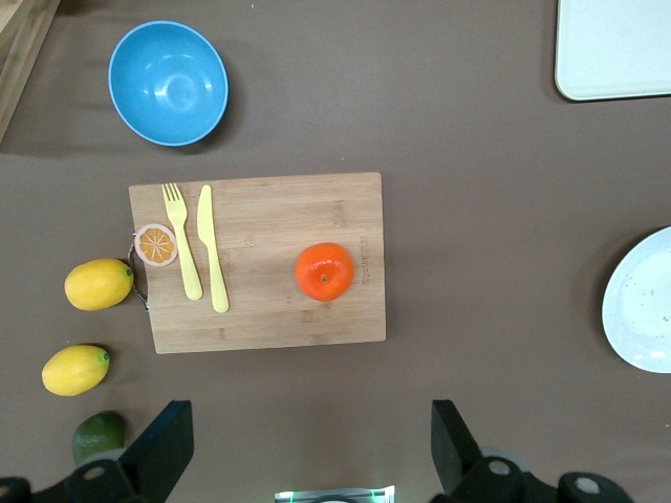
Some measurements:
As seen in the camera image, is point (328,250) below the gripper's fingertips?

No.

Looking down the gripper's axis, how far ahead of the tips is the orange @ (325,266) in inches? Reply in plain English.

The orange @ (325,266): 13.3 in.

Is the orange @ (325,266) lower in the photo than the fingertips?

No.

